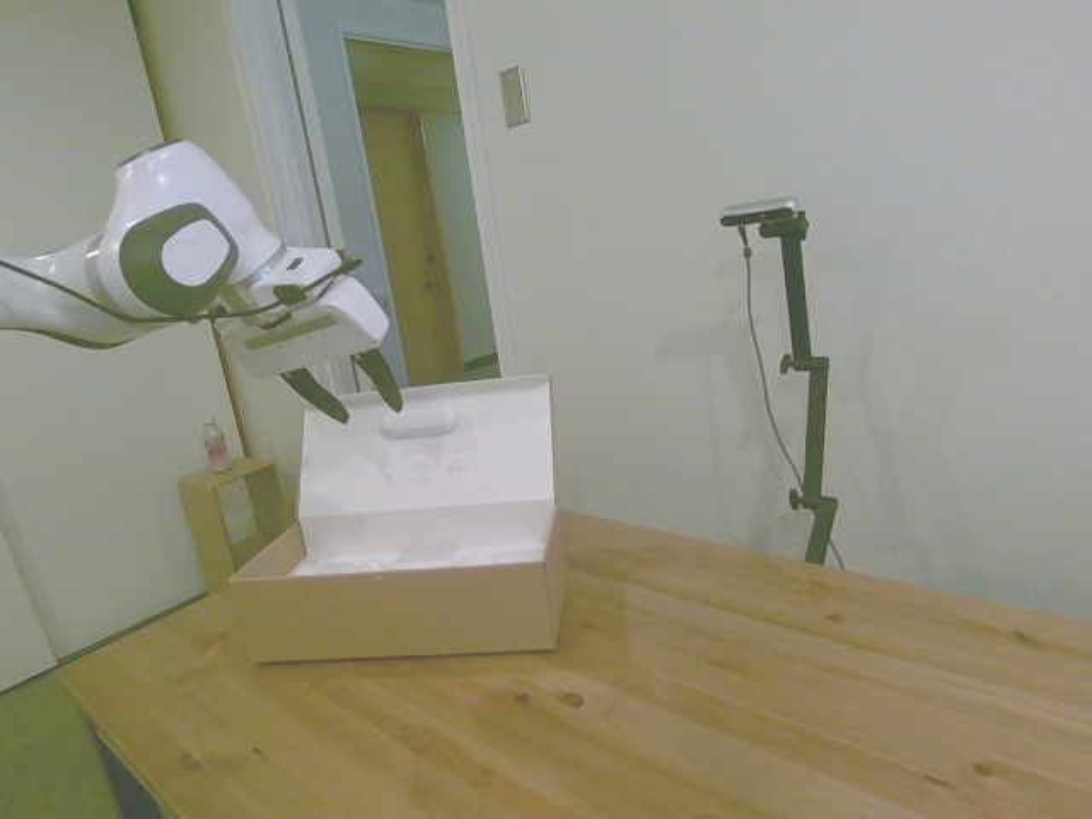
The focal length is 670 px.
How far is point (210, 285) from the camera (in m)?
0.593
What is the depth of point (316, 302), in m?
0.672
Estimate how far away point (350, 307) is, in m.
0.677
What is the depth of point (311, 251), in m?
0.688
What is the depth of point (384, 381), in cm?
76.7
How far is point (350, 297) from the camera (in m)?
0.681
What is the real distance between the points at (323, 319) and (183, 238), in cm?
15.9
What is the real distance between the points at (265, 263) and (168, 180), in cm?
10.7
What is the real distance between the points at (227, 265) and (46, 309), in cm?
15.7
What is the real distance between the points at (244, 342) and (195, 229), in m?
0.192
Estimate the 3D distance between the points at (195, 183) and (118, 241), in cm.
9.6
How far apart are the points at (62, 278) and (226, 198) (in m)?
0.154
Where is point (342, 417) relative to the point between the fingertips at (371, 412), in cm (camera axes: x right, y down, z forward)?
-3.9, 0.6, 1.2
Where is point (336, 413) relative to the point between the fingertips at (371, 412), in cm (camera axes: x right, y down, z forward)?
-4.3, 0.2, 0.6
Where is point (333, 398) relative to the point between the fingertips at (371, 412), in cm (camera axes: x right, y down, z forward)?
-4.7, -1.7, 0.5
